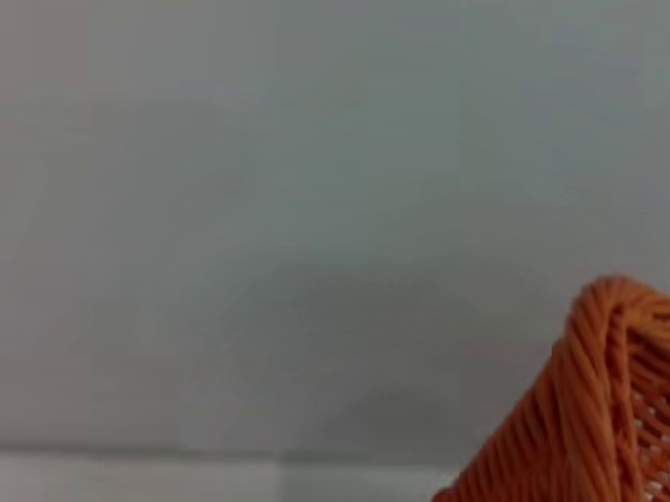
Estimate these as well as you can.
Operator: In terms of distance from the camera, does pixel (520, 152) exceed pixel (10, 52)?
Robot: yes
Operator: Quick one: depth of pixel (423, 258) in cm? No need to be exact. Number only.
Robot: 31
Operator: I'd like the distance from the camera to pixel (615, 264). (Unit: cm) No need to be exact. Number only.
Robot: 33
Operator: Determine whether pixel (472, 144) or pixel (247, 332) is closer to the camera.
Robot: pixel (472, 144)
